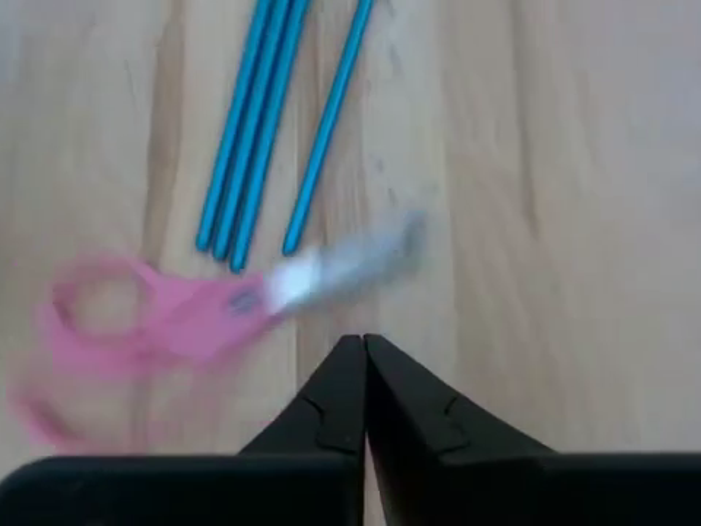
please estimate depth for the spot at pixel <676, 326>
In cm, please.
13.9 centimeters

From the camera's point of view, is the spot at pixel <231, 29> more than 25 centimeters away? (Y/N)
N

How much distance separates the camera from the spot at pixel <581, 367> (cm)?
13.5 centimeters

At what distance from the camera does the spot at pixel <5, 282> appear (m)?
0.132 meters

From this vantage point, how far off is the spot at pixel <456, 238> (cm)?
14.1 centimeters

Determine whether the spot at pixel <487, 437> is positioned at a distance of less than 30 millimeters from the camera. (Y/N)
N

